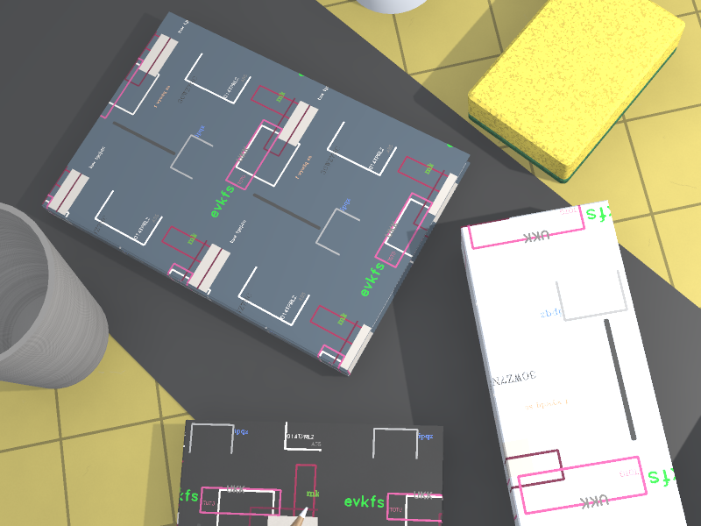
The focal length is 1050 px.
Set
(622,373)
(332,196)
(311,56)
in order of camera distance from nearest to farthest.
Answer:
(622,373)
(332,196)
(311,56)

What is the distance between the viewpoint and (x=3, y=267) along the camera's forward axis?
1.874 feet

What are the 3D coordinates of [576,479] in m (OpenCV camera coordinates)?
(0.110, 0.106, 0.515)

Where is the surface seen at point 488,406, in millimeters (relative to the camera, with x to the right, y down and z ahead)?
(75, 77, 569)

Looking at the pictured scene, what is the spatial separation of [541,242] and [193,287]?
0.195 metres

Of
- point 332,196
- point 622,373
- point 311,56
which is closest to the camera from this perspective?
point 622,373

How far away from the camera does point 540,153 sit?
1.921ft

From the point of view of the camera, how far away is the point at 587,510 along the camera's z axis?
51.0cm

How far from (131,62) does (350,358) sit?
0.237 meters

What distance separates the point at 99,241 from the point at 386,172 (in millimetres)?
175

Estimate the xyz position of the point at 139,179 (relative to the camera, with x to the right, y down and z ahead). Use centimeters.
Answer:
(-12.3, -4.9, 61.7)

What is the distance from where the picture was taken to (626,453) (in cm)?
51.6

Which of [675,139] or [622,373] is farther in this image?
[675,139]

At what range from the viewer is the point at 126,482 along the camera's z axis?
58.0cm

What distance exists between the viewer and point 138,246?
60.5 cm

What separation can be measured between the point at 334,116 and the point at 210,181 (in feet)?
0.266

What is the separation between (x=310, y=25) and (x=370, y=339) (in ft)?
0.661

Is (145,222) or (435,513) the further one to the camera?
(145,222)

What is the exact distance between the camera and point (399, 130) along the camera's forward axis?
608 millimetres

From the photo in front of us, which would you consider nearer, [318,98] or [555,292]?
[555,292]

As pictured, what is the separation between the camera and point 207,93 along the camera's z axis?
0.628 meters

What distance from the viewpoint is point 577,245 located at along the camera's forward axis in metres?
0.549

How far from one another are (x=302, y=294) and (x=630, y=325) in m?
0.177
